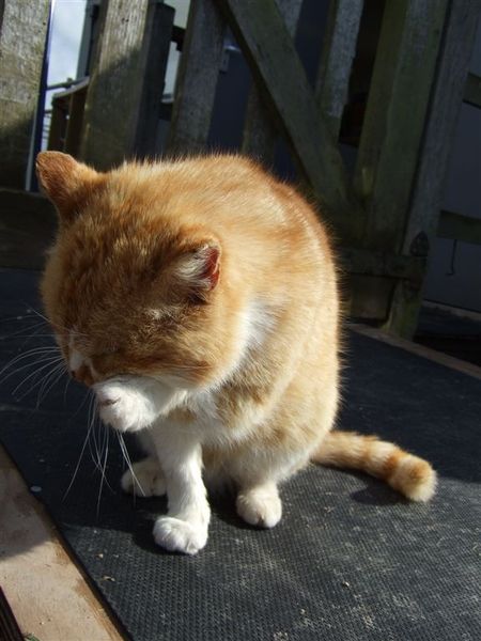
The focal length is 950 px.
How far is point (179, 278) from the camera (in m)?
0.681
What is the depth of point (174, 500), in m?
0.778
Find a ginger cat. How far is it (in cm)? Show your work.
Pixel: (204, 331)
Edges: (57, 152), (278, 520)
Span in pixels = √((278 - 57)² + (520 - 152)²) = 429 px
True span ≈ 34.0 cm
Distance = focal length × true span / span in pixels = 950 × 34.0 / 429 = 75.3 cm
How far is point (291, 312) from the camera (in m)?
0.756
